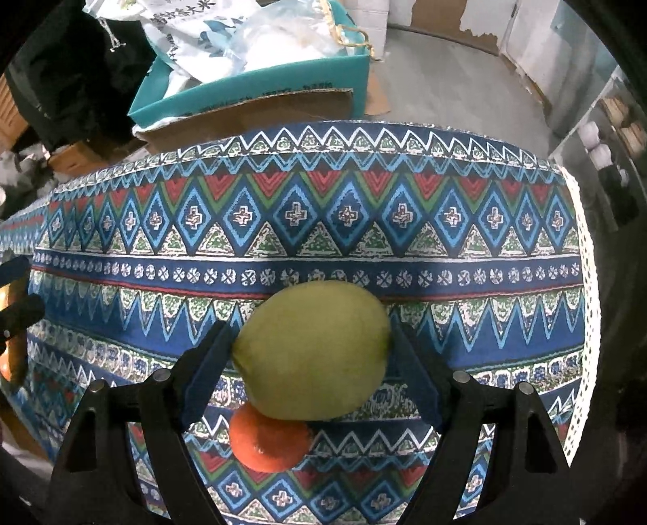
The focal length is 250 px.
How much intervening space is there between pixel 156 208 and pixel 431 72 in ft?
3.477

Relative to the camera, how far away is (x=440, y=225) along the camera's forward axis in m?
0.149

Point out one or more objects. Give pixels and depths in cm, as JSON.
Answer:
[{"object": "orange", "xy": [269, 442], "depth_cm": 9.9}, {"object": "patterned tablecloth", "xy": [307, 214], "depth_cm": 15.9}, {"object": "green mango", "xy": [313, 349], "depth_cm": 8.6}]

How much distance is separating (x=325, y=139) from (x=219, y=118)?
228 millimetres

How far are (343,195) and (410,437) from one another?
165mm

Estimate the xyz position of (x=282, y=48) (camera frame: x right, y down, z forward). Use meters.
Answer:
(-0.041, -0.288, 0.244)

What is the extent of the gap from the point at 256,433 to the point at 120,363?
0.139 m

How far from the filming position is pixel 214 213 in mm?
160

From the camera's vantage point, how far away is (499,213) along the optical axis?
5.53 inches

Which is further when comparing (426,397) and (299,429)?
(299,429)

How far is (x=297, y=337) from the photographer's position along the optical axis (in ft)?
0.289

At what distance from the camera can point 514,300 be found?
131 millimetres

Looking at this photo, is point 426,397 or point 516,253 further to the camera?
point 516,253

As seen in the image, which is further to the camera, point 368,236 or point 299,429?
point 368,236

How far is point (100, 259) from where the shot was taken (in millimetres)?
168

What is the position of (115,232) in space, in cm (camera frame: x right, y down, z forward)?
(-17.5, -2.6, 16.9)

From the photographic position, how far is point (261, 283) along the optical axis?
0.515ft

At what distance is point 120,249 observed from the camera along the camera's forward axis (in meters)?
0.168
